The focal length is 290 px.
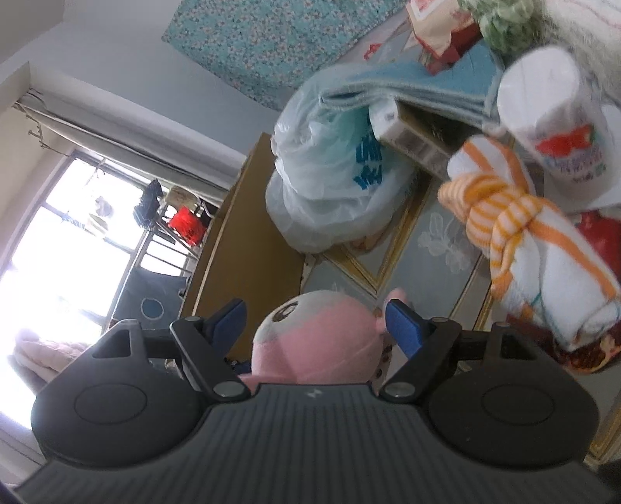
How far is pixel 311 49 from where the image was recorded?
145.5 centimetres

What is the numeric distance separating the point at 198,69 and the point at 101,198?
1.859 m

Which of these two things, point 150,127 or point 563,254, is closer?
point 563,254

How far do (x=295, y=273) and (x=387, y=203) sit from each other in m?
0.189

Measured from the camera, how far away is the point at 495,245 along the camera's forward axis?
0.339 feet

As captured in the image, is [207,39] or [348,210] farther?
[207,39]

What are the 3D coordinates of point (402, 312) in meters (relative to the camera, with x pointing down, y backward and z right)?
(0.027, -0.108, 0.034)

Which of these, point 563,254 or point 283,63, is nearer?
point 563,254

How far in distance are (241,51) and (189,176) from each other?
93.2cm

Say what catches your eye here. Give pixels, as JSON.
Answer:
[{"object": "white tissue roll", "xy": [551, 116]}, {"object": "toy", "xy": [322, 341]}]

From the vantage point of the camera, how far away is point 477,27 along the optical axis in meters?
0.186

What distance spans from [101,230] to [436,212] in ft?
10.854

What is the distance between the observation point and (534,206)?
9.0 cm

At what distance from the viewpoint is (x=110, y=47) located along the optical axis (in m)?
1.314

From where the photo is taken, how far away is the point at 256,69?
5.187 ft

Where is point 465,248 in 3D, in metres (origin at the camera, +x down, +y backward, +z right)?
(0.003, -0.166, 0.095)

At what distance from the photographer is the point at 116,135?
156.0cm

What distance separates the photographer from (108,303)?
2.413m
